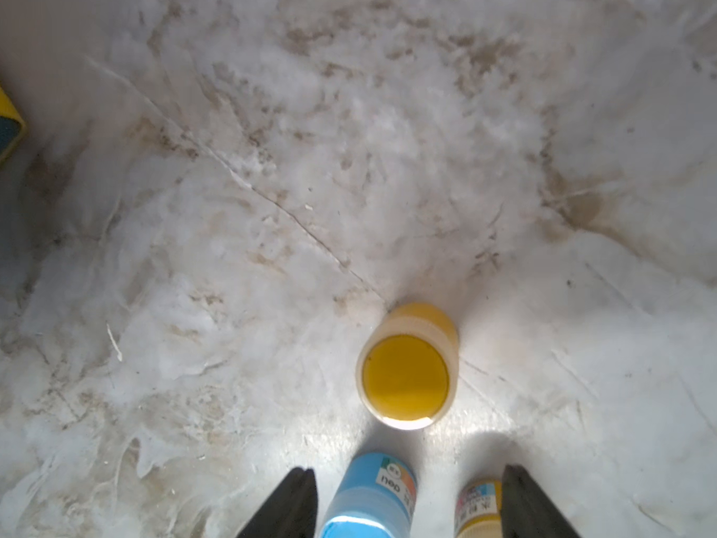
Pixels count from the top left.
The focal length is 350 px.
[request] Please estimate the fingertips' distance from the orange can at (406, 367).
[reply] Approximately 31mm.
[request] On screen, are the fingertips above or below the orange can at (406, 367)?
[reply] Below.
